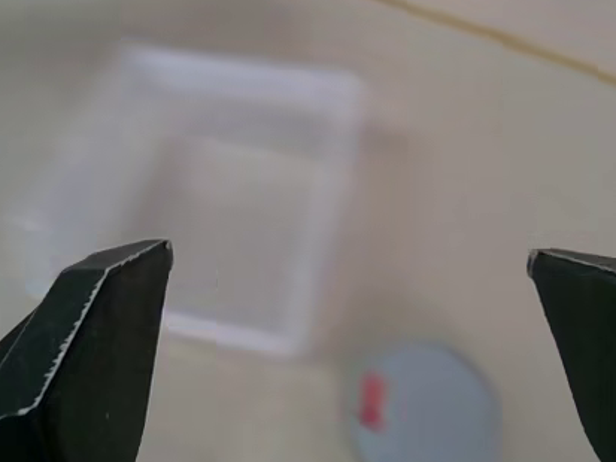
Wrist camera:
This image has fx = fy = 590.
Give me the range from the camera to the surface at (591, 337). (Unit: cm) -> 8.5 centimeters.
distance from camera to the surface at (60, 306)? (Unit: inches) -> 2.7 inches.
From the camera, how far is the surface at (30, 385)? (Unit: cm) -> 6.0 centimeters.
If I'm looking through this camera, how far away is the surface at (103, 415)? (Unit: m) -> 0.071 meters.
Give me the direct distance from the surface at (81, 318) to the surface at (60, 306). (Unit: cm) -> 0.4 centimeters.
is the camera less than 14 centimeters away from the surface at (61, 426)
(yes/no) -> Yes.
